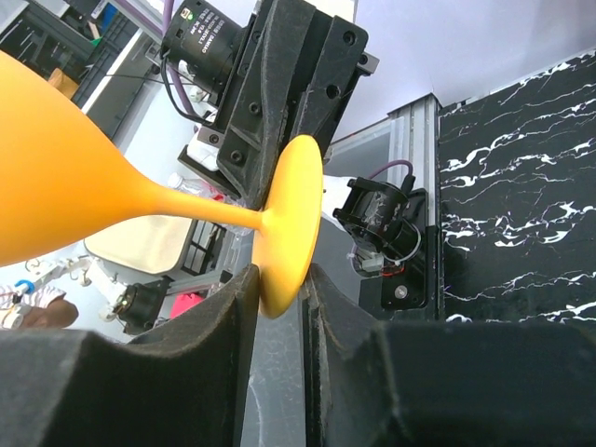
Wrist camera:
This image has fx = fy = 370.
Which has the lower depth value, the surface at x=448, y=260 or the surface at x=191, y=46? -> That's the surface at x=191, y=46.
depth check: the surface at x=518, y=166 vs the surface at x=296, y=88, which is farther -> Looks like the surface at x=518, y=166.
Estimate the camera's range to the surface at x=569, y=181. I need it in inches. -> About 17 inches from the camera.
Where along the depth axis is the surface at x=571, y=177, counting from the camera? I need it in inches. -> The camera is 17 inches from the surface at x=571, y=177.
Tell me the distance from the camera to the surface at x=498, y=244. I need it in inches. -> About 18 inches from the camera.
